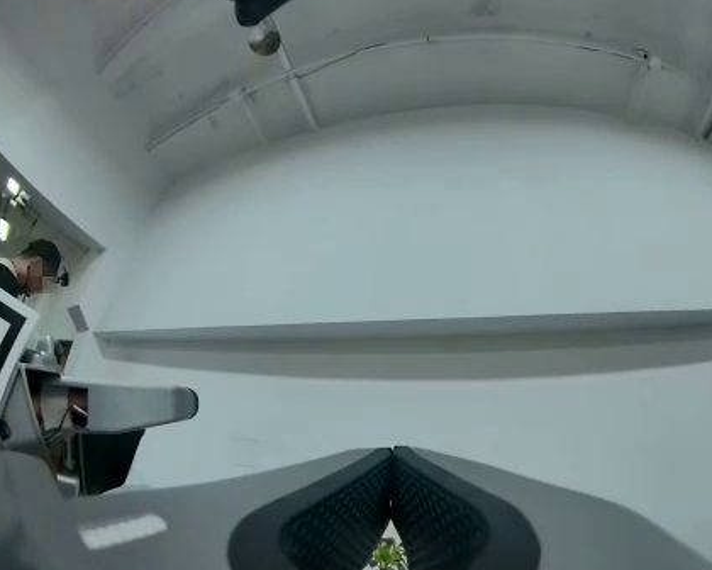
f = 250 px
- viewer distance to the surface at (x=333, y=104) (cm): 168.5
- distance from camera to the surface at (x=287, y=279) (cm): 101.0
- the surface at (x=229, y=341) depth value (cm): 113.3
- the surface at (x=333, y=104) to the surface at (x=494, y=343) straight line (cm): 186.1
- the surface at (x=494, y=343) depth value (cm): 76.9
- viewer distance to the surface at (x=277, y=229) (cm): 122.4
